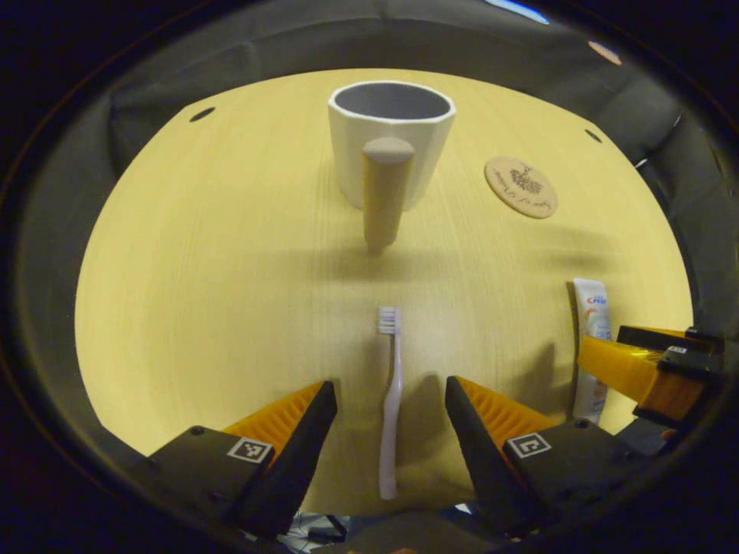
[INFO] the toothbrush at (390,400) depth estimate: 0.138m
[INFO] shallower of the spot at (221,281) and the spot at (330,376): The spot at (330,376)
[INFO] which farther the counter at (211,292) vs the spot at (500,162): The spot at (500,162)
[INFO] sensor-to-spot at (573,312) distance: 0.169m
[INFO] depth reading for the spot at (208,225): 0.192m
